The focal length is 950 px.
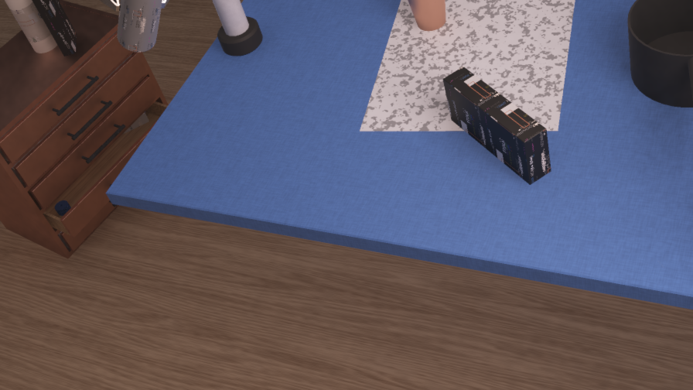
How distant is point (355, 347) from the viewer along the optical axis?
2336 mm

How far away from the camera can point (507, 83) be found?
1.442 metres

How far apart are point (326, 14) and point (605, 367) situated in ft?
3.440

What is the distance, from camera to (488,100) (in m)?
1.304

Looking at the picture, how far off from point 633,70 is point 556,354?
0.999 m

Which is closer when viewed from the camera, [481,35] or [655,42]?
[655,42]

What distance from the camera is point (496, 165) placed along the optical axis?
1.333m

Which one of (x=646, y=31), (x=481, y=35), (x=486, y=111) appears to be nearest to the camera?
(x=486, y=111)

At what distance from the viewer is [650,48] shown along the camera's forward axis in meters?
1.282

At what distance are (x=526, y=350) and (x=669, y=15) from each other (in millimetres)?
1030

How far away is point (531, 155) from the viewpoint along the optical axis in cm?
125.9

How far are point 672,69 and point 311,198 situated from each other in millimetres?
528

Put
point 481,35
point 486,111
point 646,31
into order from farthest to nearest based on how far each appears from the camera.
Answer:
point 481,35 → point 646,31 → point 486,111

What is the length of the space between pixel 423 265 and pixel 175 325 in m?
0.674

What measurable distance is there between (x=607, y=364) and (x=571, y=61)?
948mm

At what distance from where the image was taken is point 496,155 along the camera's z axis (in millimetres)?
1336

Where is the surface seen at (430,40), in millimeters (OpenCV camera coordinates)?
(137, -252, 1554)

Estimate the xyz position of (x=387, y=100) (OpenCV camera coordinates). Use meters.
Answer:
(0.063, -0.146, 1.479)

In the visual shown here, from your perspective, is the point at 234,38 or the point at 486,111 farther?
the point at 234,38

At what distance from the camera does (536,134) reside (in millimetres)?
1240

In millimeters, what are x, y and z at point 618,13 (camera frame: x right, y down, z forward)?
(426, -284, 1491)

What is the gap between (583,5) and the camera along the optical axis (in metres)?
1.525
